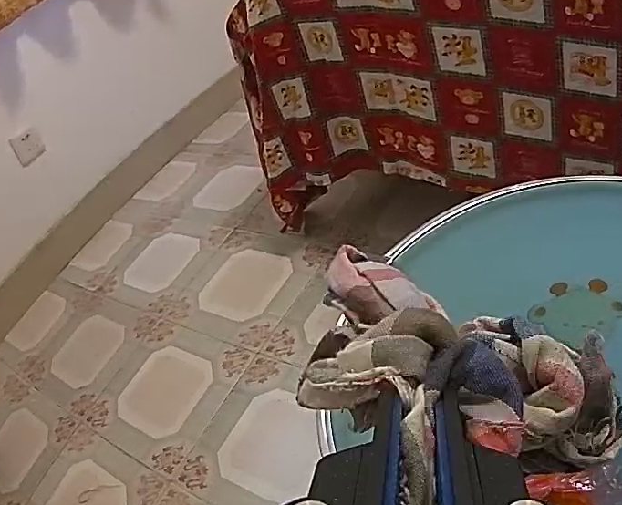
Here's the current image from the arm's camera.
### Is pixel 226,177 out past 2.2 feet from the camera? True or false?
True.

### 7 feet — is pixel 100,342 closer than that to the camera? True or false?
True.

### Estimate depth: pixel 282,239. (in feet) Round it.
4 feet.

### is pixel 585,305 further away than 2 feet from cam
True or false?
False.

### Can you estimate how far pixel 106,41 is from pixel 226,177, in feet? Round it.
2 feet.

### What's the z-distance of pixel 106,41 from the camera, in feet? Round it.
5 feet.

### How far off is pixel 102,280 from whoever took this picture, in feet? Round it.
5 feet.

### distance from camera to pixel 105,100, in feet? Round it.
5 feet.

